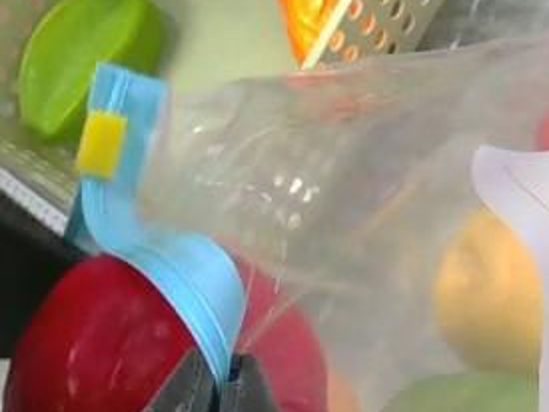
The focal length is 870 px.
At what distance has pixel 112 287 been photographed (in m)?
0.170

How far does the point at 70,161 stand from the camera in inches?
19.58

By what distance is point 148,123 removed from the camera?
7.94 inches

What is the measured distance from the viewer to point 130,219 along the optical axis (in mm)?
189

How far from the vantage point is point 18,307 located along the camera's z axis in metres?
0.208

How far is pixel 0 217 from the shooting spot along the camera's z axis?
0.195 metres

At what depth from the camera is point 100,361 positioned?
16.3 centimetres

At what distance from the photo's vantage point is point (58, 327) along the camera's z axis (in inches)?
6.68
